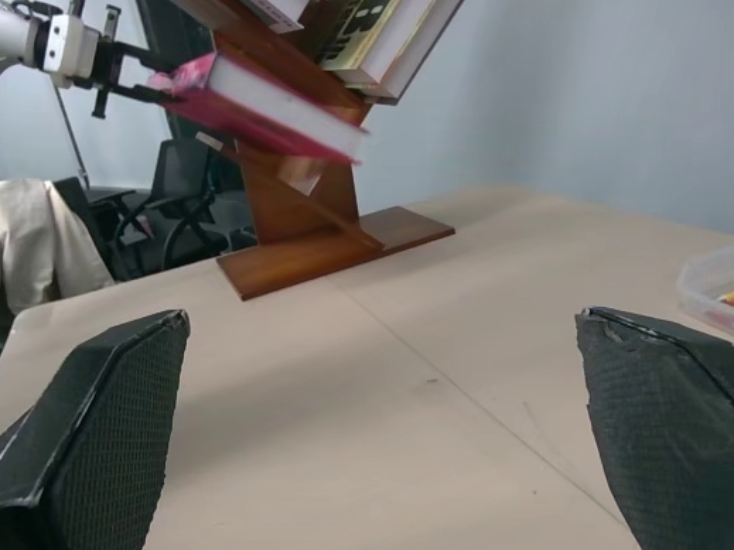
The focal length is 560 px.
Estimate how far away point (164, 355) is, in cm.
9.1
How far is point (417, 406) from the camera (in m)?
0.41
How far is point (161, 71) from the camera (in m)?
0.56
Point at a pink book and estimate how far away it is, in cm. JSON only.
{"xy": [215, 91], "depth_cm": 45.8}
